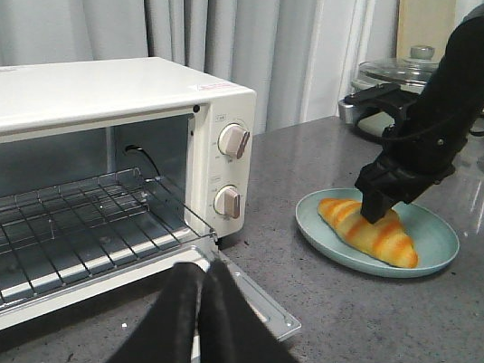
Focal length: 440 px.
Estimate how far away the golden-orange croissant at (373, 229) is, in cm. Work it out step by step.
Actual span ≈ 13.5 cm
Edge pixels: (318, 207), (413, 246)
Span in the image = √((413 - 318)² + (246 - 207)²) = 103 px
Depth = focal length × actual span / span in the image = 440 × 13.5 / 103 = 57.7 cm
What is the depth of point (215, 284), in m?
0.10
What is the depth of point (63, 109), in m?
0.37
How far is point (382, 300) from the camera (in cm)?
48.8
